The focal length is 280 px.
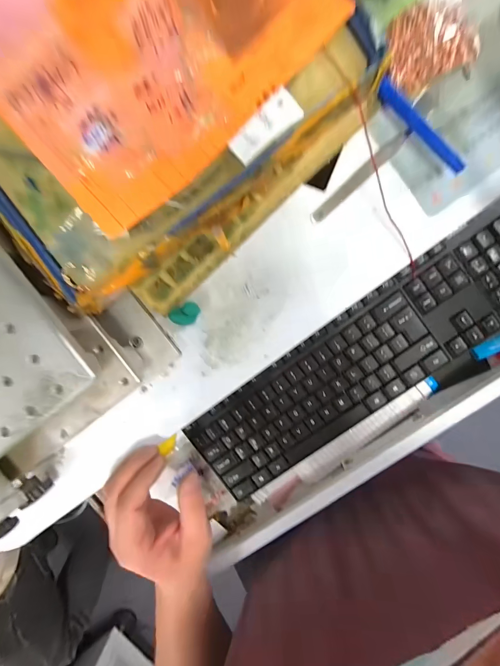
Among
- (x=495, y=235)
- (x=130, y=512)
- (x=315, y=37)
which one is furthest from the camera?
(x=495, y=235)

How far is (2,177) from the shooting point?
0.21 meters

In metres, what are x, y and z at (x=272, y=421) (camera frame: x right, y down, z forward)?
(0.025, 0.101, 0.316)

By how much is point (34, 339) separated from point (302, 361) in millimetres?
236

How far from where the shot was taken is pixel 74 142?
0.641ft

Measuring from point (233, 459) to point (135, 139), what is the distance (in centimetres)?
31.0

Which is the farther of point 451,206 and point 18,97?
point 451,206

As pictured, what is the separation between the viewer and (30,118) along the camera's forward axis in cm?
19.7

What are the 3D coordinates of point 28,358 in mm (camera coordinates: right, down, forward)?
(-144, 17, 181)

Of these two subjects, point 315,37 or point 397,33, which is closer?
point 315,37

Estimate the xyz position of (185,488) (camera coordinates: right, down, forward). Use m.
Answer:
(-0.057, 0.140, 0.246)

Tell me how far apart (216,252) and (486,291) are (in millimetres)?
277

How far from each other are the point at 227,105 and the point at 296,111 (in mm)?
46

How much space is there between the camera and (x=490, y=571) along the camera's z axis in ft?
0.65

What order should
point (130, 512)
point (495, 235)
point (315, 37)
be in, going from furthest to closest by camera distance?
point (495, 235)
point (130, 512)
point (315, 37)

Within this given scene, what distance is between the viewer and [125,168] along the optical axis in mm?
193

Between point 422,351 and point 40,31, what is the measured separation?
40.5 cm

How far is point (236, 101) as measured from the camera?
19.3 cm

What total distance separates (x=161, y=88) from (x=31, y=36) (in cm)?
9.3

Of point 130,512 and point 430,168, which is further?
point 430,168

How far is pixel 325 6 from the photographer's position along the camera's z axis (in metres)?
0.18

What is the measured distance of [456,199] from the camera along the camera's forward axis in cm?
24.8

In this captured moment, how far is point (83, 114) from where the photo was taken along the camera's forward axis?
7.76 inches
